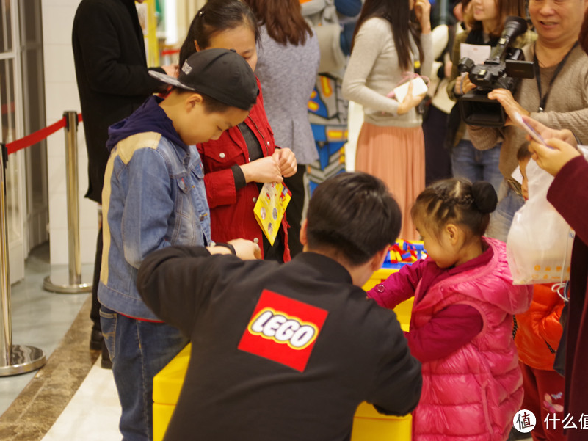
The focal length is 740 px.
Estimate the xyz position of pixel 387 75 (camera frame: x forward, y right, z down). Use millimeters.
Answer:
(4233, 536, -831)

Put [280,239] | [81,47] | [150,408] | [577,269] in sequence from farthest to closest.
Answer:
[81,47] → [280,239] → [150,408] → [577,269]

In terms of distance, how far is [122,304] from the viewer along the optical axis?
2.07 m

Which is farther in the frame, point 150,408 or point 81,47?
point 81,47

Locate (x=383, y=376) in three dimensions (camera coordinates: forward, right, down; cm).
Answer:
(150, 18, 32)

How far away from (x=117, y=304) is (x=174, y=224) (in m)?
0.28

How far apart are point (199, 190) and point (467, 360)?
909 mm

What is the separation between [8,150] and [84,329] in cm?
110

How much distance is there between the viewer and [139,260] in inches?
75.7

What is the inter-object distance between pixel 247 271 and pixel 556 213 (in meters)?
0.85

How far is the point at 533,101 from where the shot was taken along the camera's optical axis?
116 inches

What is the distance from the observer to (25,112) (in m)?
5.20

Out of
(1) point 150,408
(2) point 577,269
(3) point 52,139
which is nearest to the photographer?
(2) point 577,269

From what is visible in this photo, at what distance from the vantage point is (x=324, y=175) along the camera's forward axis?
17.8ft

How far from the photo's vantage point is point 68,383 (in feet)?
11.1

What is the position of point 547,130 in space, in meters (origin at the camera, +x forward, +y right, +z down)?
(1.96, 0.67, -0.24)

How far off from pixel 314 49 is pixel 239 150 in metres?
1.41

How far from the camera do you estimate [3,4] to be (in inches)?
174

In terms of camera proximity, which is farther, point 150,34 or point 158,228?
point 150,34

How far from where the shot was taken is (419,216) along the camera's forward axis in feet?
7.01

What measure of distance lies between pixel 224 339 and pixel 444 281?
2.63 ft

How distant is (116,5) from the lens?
331 centimetres

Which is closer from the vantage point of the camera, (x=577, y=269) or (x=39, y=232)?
(x=577, y=269)
